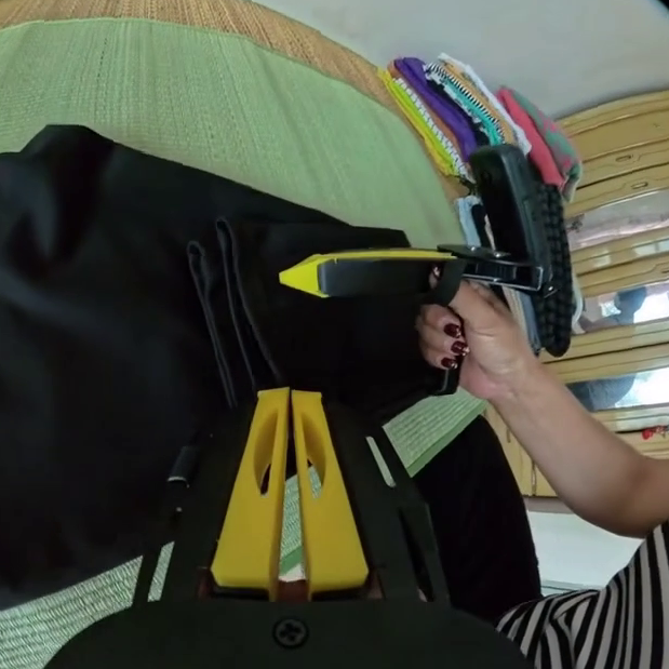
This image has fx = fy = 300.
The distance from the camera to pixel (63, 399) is 15 cm.
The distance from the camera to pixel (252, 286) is 27 cm.
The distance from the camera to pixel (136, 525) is 16 cm.
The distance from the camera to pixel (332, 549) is 6 cm.
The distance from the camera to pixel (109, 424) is 17 cm.
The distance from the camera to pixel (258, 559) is 5 cm.
